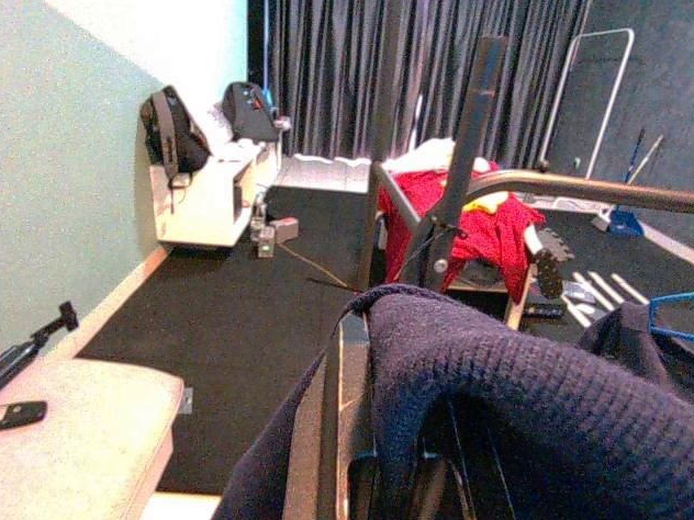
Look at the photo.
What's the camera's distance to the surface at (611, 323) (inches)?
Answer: around 21 inches
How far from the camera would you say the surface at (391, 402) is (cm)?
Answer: around 6 centimetres
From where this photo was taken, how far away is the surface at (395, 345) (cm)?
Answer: around 7 centimetres
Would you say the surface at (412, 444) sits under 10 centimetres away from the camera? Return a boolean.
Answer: true
